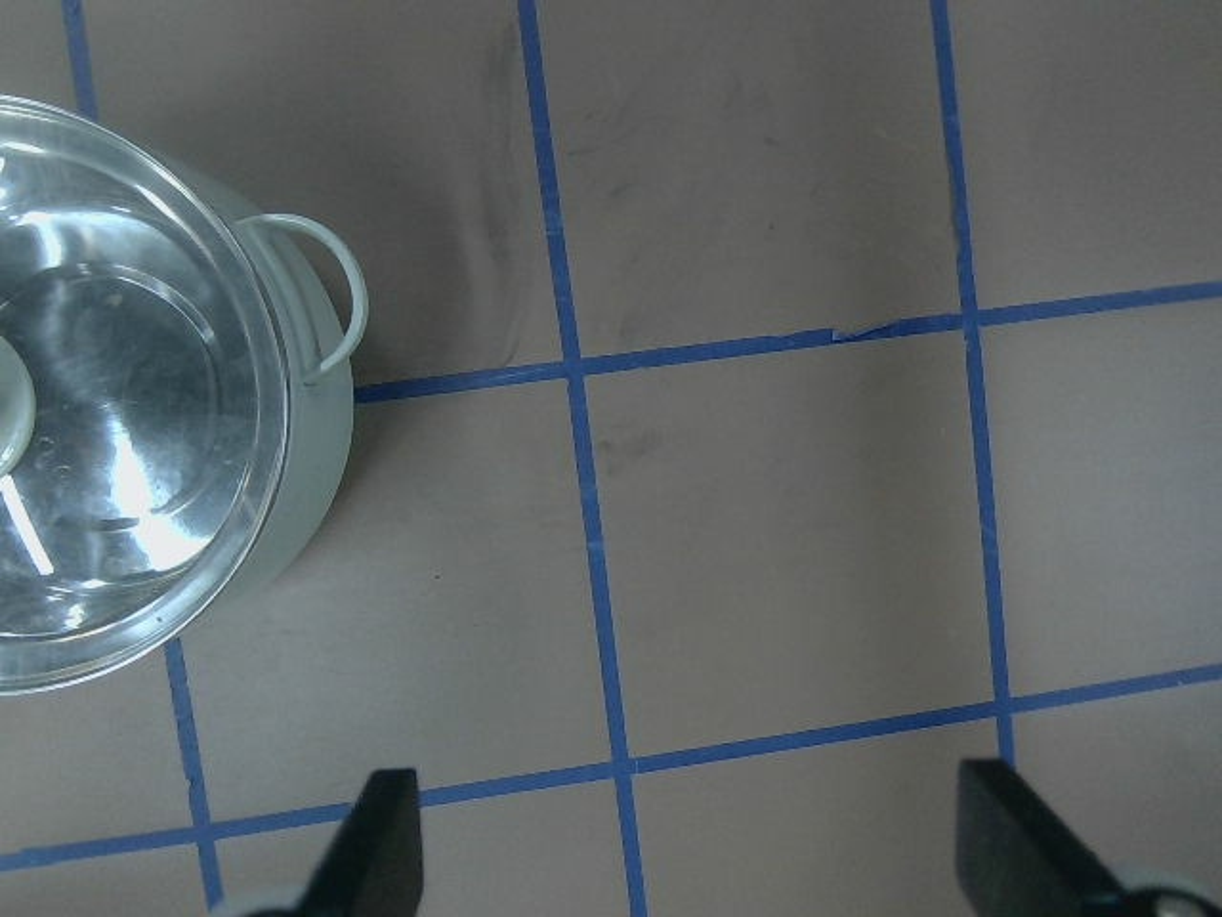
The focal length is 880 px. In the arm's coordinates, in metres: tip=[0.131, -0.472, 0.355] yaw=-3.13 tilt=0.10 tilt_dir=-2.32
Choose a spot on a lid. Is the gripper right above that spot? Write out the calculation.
Lid: pixel (134, 421)
Where the gripper would land: (596, 546)
Error right in the image ≈ -0.236 m
Error up in the image ≈ 0.076 m
Image right, in the arm's axes = (cos(yaw), sin(yaw)) = (cos(-3.13), sin(-3.13)) = (-1.000, -0.012)
Image up, in the arm's axes = (-sin(yaw), cos(yaw)) = (0.012, -1.000)
Move = error right × image right + error up × image up = -0.236 × (-1.000, -0.012) + 0.076 × (0.012, -1.000) = (0.237, -0.073) m
Target = tip + move = (0.131, -0.472) + (0.237, -0.073) = (0.368, -0.545) m
Length of the move = √(0.237² + (-0.073)²) = 0.248 m
Lined up (within 0.02 m)? 0.248 ≥ 0.02, so no
